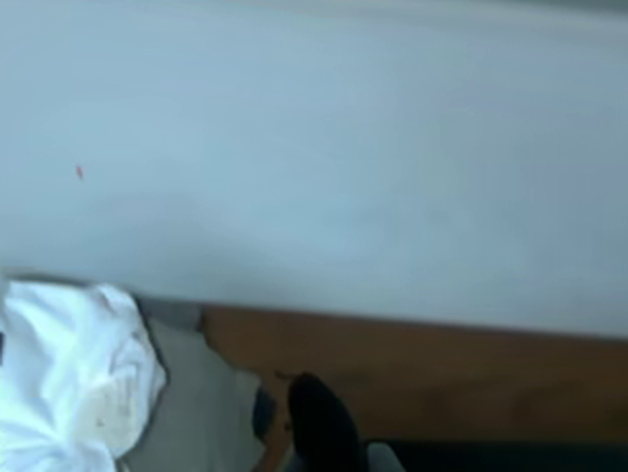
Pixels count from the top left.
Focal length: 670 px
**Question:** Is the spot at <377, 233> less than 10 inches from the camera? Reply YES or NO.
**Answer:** NO

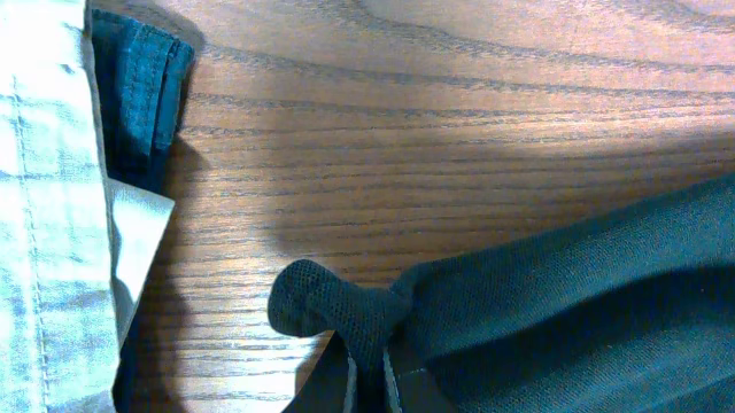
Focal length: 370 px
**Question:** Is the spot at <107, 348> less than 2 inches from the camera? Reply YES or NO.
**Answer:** NO

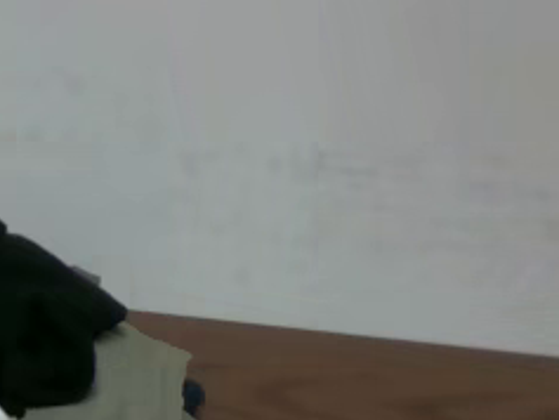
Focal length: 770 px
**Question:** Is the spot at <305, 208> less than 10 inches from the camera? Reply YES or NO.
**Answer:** NO

